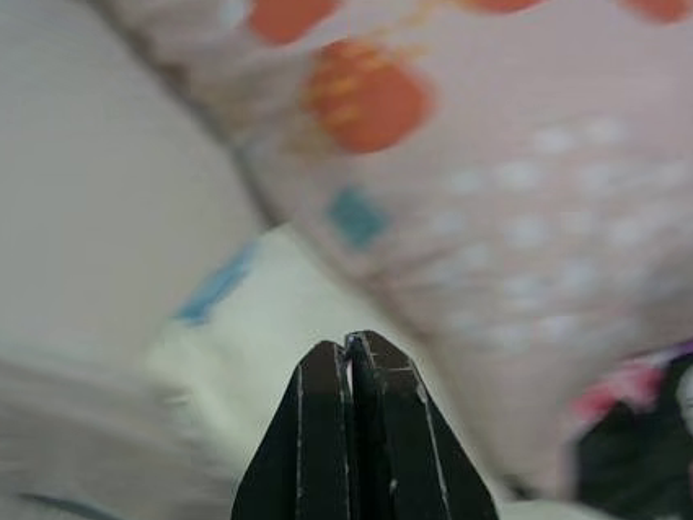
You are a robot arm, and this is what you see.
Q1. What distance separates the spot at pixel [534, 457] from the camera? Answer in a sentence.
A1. The spot at pixel [534, 457] has a depth from the camera of 33.9cm.

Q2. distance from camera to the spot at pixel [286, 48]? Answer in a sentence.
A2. The z-distance from the camera to the spot at pixel [286, 48] is 41.0cm.

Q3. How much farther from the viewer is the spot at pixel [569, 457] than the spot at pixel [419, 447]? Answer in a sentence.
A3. The spot at pixel [569, 457] sits deeper in the scene than the spot at pixel [419, 447], by 27.1cm.

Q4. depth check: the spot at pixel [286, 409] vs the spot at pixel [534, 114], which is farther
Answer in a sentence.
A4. Of the two, the spot at pixel [286, 409] and the spot at pixel [534, 114], the farther is the spot at pixel [534, 114].

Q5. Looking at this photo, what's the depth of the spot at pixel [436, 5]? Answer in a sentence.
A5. The camera depth at the spot at pixel [436, 5] is 37.5cm.

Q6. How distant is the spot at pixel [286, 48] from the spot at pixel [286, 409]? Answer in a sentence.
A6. The actual distance between the spot at pixel [286, 409] and the spot at pixel [286, 48] is close to 35.8cm.

